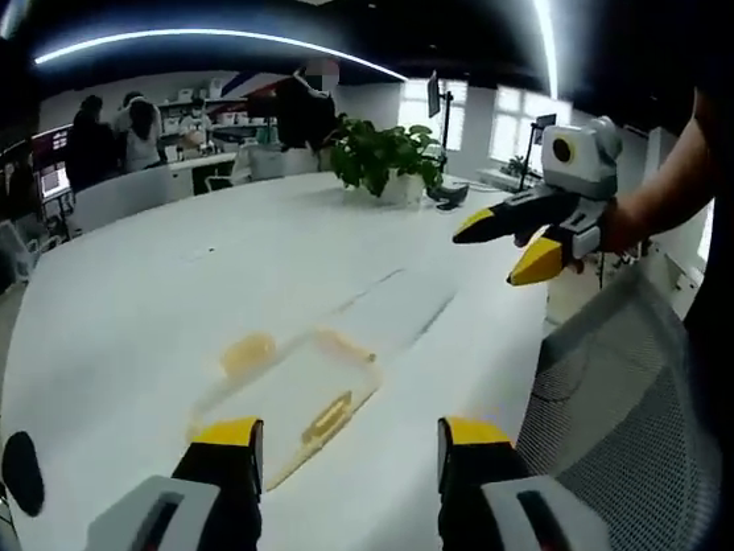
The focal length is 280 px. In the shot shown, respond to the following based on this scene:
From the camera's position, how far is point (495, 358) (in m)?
0.306

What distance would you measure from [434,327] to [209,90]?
250.90 inches

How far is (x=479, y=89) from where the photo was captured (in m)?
4.540

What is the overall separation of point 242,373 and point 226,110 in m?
5.993

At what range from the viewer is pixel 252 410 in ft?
0.714

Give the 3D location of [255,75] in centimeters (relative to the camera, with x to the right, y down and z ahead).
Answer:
(-241.6, -443.5, 464.3)

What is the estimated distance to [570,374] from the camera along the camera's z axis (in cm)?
26.1

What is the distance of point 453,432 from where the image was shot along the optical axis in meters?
0.092

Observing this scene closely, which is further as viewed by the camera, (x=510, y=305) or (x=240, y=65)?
(x=240, y=65)

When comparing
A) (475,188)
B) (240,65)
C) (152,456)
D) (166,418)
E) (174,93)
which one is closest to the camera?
(152,456)

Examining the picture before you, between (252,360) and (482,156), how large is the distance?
5.909m

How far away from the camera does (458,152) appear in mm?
5202

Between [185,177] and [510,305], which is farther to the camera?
[185,177]

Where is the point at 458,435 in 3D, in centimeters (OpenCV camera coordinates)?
(3.5, 6.0, 8.9)

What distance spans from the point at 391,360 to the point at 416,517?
17.3cm

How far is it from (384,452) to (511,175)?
466.8cm

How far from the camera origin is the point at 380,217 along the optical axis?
75.2 cm

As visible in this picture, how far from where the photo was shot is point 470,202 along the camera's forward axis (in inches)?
42.94

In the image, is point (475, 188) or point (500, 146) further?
point (500, 146)

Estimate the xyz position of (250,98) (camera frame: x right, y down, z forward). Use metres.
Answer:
(-1.843, -2.859, 3.539)

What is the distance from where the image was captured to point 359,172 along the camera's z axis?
2.746 ft

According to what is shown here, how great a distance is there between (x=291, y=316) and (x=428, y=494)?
0.858 feet

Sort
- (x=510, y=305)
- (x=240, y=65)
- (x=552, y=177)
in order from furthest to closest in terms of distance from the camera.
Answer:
(x=240, y=65) → (x=510, y=305) → (x=552, y=177)
